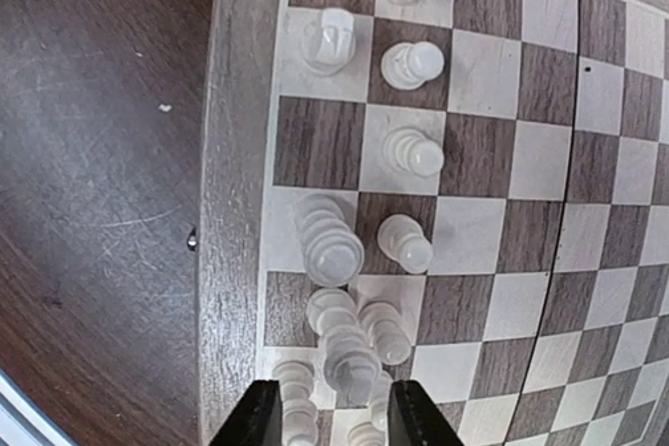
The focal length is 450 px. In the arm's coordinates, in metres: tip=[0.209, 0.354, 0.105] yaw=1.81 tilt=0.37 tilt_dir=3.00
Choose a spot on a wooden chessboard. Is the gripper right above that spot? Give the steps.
Wooden chessboard: at (582, 109)
Spot straight below the gripper: (322, 357)
Offset right in the picture ≈ 0.115 m
Offset up in the picture ≈ 0.069 m
Picture right, in the arm's axes = (cos(yaw), sin(yaw)) = (cos(1.81), sin(1.81)) = (-0.237, 0.972)
Picture up, in the arm's axes = (-sin(yaw), cos(yaw)) = (-0.972, -0.237)
Move = offset right × picture right + offset up × picture up = 0.115 × (-0.237, 0.972) + 0.069 × (-0.972, -0.237) = (-0.094, 0.095) m
New position = tip + move = (0.209, 0.354) + (-0.094, 0.095) = (0.115, 0.449) m
Length of the move = √((-0.094)² + 0.095²) = 0.134 m
Lined up (within 0.02 m)? 0.134 ≥ 0.02, so no
